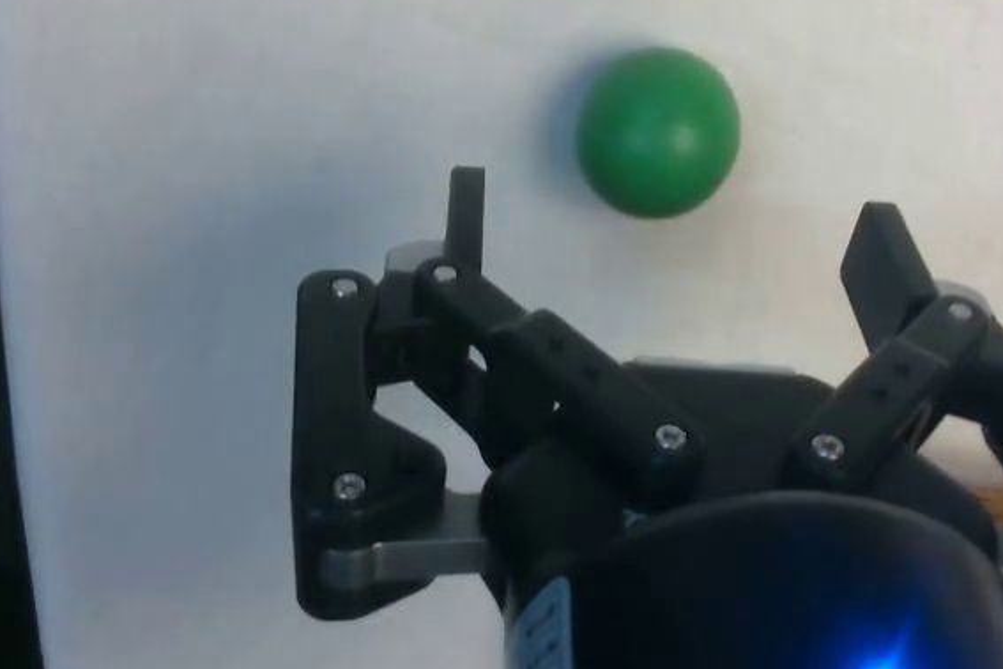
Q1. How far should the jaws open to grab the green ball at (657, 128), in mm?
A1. 42 millimetres

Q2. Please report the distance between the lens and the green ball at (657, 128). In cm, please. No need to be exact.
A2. 27 centimetres

